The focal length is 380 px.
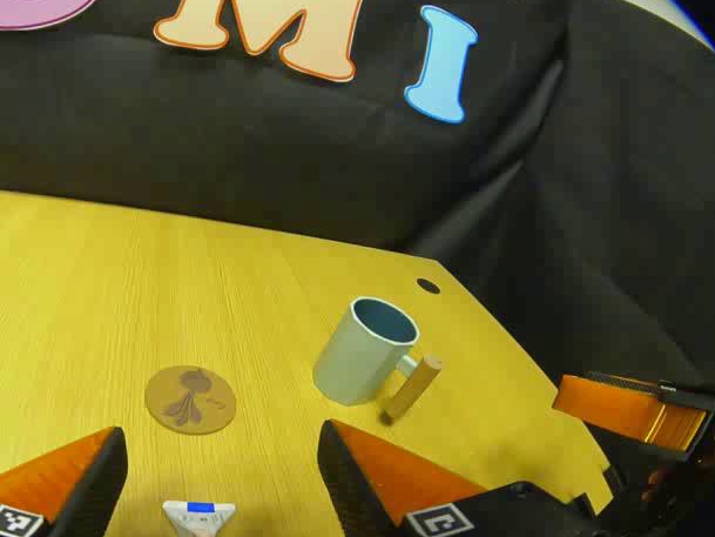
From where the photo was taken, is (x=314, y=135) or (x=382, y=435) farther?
(x=314, y=135)

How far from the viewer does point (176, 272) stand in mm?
443

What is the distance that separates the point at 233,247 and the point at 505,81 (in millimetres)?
739

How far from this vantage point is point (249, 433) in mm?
282

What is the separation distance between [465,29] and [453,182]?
15.29 inches

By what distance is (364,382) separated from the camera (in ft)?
1.16

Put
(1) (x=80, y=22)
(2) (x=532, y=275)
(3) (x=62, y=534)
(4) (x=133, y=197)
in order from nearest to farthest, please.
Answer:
(3) (x=62, y=534) → (1) (x=80, y=22) → (4) (x=133, y=197) → (2) (x=532, y=275)

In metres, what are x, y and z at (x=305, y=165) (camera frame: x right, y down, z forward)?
(-0.084, -0.209, 0.647)

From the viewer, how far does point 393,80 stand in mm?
620

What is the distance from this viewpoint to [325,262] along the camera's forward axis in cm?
66.1

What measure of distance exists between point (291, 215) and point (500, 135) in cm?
54.5

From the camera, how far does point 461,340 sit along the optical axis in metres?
0.61

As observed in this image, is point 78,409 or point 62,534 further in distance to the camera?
point 78,409

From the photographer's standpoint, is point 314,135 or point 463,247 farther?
point 463,247

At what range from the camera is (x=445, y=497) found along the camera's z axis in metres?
0.10

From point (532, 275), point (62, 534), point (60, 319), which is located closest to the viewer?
point (62, 534)

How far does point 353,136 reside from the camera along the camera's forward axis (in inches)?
25.74

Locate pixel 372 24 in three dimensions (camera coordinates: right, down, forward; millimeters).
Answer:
(74, -481, 541)

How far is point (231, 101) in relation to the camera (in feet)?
1.72

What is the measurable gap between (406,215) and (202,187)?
432 mm

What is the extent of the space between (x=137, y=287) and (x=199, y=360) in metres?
0.14

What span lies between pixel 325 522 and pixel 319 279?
0.42 metres

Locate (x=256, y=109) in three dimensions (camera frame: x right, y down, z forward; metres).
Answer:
(-0.146, -0.296, 0.550)
